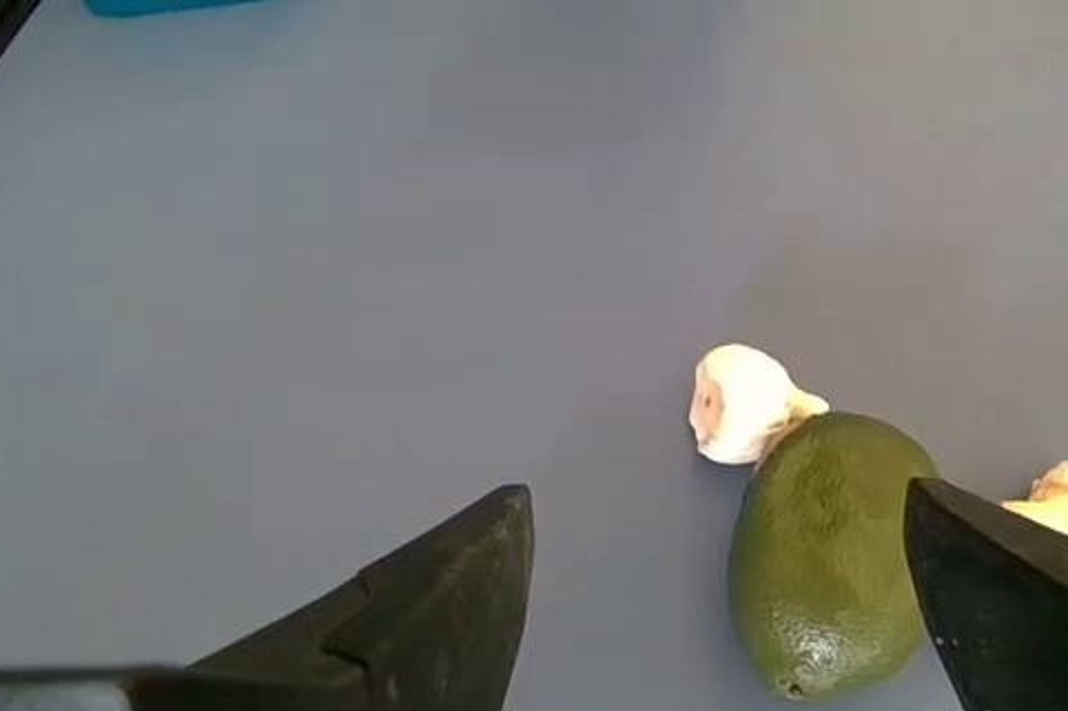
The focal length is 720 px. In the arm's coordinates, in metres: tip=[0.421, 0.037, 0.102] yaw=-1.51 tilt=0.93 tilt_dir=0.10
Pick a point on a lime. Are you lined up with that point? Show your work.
Lime: pixel (825, 550)
Spot straight below the gripper: (700, 663)
Error right in the picture ≈ 0.027 m
Error up in the picture ≈ 0.013 m
Picture right, in the arm's axes = (cos(yaw), sin(yaw)) = (cos(-1.51), sin(-1.51)) = (0.061, -0.998)
Picture up, in the arm's axes = (-sin(yaw), cos(yaw)) = (0.998, 0.061)
Move = error right × picture right + error up × picture up = 0.027 × (0.061, -0.998) + 0.013 × (0.998, 0.061) = (0.015, -0.026) m
Goal = tip + move = (0.421, 0.037) + (0.015, -0.026) = (0.436, 0.011) m
Distance to move = √(0.015² + (-0.026)²) = 0.030 m
Lined up (within 0.02 m)? 0.030 ≥ 0.02, so no
